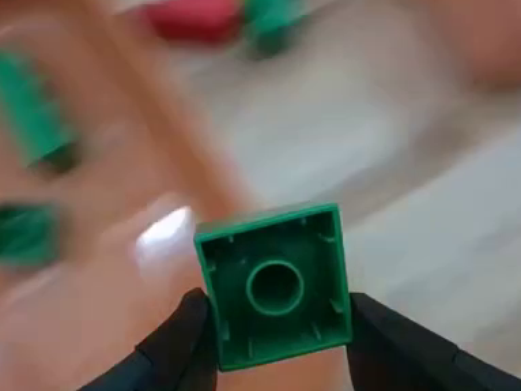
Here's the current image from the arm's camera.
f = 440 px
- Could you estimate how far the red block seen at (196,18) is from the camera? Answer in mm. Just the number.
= 246
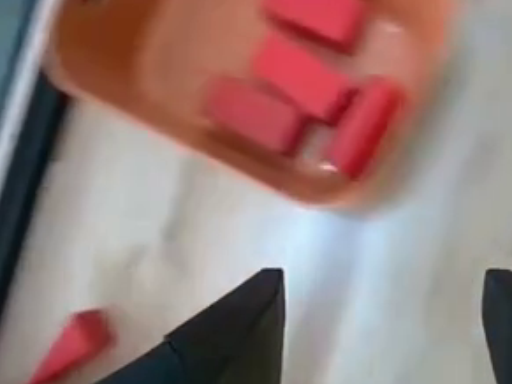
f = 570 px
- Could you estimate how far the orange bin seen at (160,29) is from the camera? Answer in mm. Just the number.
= 384
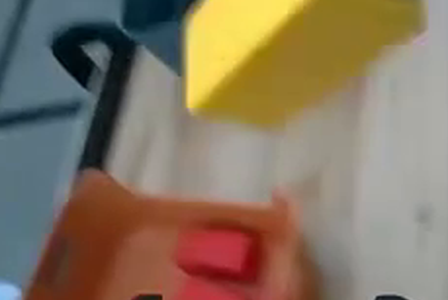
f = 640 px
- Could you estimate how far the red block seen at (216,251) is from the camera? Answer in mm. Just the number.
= 474
